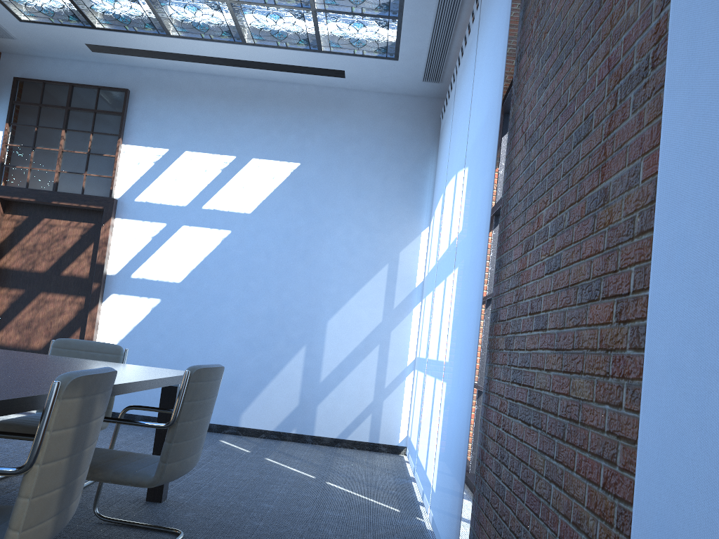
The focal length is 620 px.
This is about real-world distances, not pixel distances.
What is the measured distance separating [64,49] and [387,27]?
3.76 meters

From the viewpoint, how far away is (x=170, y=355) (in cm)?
685

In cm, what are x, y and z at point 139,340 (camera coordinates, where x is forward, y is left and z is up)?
(687, 243, -51)

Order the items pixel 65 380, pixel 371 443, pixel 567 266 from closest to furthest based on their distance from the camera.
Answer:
1. pixel 65 380
2. pixel 567 266
3. pixel 371 443

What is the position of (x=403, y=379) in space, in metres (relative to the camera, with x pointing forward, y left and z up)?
(6.79, -0.48, -0.93)

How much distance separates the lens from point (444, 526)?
3.36 meters

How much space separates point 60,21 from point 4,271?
110 inches

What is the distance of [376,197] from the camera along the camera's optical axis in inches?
275

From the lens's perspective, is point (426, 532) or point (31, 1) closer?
point (426, 532)

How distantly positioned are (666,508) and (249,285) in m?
6.16

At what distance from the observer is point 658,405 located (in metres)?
1.08

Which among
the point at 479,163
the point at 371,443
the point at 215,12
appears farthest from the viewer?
the point at 371,443

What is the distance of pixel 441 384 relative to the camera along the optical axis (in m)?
4.23

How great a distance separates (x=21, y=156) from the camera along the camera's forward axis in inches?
277

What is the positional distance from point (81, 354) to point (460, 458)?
2813mm

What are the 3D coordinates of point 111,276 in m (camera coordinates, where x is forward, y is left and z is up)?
(6.94, 2.76, 0.19)

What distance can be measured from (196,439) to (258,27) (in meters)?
4.34

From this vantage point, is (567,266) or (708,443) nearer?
(708,443)

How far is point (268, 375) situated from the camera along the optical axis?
681 centimetres

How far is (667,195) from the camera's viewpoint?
1141mm

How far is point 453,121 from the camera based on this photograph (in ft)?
17.9

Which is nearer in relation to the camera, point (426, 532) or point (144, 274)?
point (426, 532)

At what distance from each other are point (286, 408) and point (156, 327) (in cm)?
169
